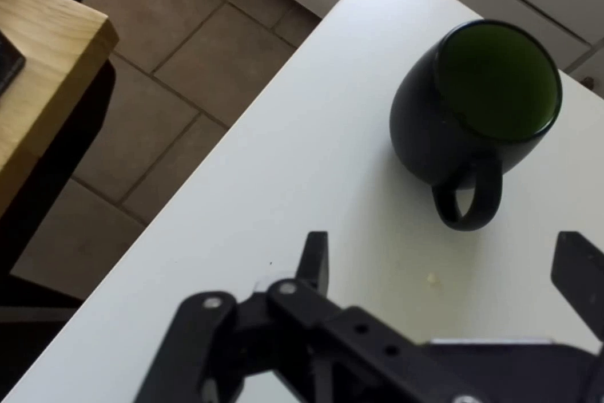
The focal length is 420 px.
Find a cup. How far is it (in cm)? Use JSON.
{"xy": [475, 110], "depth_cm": 26.2}
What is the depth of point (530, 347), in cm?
9.5
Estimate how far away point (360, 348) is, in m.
0.084
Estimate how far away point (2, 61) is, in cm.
29.1
